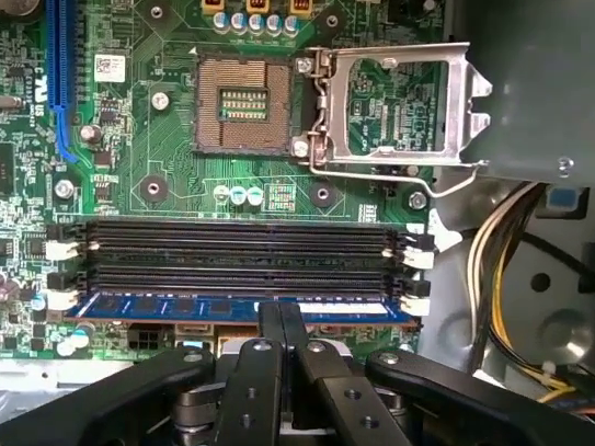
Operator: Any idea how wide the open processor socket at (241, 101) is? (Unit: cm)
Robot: 3.9 cm
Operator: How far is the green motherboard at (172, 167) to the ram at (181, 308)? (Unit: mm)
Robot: 61 mm
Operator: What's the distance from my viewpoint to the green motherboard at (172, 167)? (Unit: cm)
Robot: 19.0 cm
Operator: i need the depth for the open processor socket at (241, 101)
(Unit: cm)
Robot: 18.8 cm
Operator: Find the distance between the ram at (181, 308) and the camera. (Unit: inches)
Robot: 6.8 in
